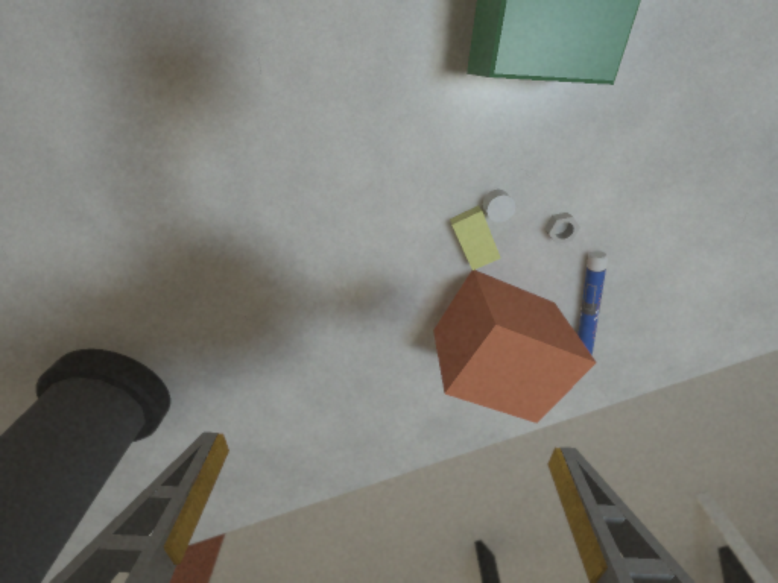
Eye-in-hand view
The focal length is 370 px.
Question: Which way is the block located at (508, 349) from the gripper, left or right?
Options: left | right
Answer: right

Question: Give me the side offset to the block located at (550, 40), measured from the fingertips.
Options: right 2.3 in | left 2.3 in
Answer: right 2.3 in

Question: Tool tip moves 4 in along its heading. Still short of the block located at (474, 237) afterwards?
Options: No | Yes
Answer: Yes

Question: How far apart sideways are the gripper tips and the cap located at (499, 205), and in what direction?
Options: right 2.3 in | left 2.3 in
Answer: right 2.3 in

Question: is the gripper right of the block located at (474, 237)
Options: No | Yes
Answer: No

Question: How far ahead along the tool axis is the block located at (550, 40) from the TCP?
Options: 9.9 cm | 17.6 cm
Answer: 9.9 cm

